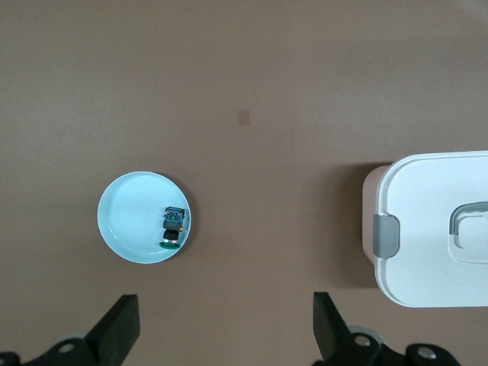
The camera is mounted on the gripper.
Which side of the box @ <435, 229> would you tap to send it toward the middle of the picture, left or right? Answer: right
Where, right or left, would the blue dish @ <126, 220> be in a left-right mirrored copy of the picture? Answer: right
